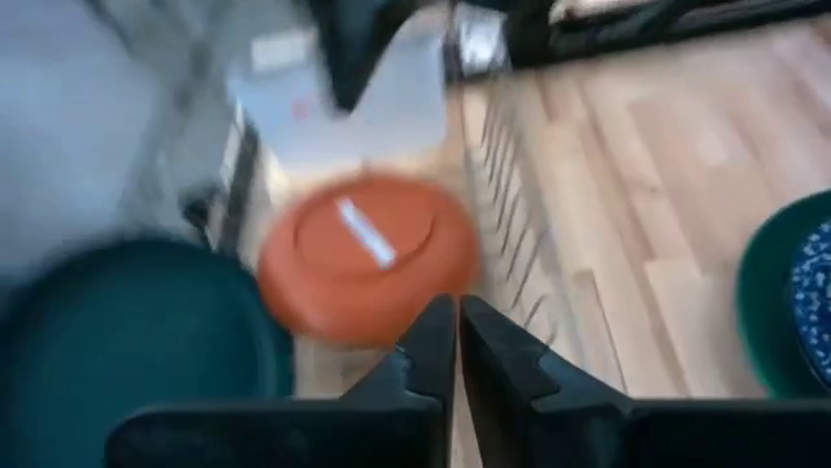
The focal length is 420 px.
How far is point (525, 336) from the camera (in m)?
0.081
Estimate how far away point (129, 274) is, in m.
0.316
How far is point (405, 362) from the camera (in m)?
0.069
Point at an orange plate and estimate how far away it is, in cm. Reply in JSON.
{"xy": [347, 294], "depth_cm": 31.4}
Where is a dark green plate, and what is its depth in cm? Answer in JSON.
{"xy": [143, 329], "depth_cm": 30.6}
